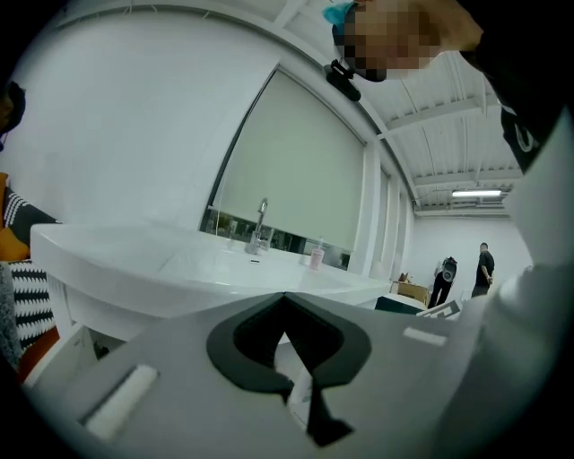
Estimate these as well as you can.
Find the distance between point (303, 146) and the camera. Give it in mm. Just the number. 1056
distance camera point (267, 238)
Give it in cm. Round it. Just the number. 61
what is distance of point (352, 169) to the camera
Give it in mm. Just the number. 1445
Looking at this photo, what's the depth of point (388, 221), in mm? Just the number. 2018
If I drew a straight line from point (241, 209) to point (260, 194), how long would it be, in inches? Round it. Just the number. 6
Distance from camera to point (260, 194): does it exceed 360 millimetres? yes
